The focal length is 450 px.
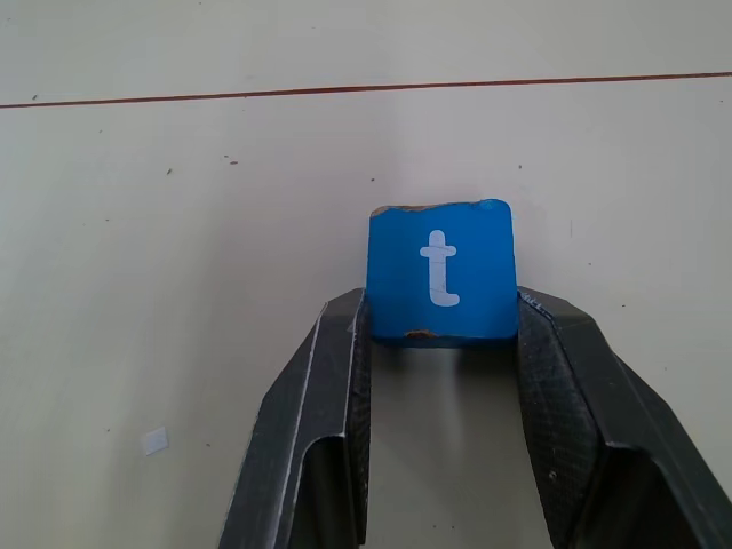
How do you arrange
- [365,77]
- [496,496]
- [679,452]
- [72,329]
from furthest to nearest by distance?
1. [365,77]
2. [72,329]
3. [496,496]
4. [679,452]

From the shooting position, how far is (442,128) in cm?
13.2

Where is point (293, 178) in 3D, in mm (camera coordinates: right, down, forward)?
(-19, -27, 129)

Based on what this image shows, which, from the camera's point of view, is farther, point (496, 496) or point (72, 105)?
point (72, 105)

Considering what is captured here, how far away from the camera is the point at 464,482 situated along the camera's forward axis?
0.289 ft

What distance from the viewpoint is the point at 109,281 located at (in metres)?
0.118

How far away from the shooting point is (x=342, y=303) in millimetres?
91

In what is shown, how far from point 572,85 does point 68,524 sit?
0.559 feet

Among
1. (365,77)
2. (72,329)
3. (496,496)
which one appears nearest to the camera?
(496,496)

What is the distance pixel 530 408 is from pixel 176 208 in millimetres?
104

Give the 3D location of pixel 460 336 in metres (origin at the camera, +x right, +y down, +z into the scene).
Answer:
(0.020, 0.012, 0.089)

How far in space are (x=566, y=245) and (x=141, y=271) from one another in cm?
10.9

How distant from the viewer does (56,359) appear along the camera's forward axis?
0.109 metres

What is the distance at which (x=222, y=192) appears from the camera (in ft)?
0.422

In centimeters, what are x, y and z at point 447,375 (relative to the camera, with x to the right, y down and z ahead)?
(1.9, 2.3, 10.0)

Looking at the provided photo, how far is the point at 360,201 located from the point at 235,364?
0.175ft

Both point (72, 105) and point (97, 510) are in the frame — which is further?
point (72, 105)

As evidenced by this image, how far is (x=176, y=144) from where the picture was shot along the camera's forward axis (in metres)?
0.138

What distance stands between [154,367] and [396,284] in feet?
0.197

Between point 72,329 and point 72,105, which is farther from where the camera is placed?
point 72,105

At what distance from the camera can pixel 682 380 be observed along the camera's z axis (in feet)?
0.308

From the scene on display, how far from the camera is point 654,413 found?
61 millimetres

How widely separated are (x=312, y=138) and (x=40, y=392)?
96mm
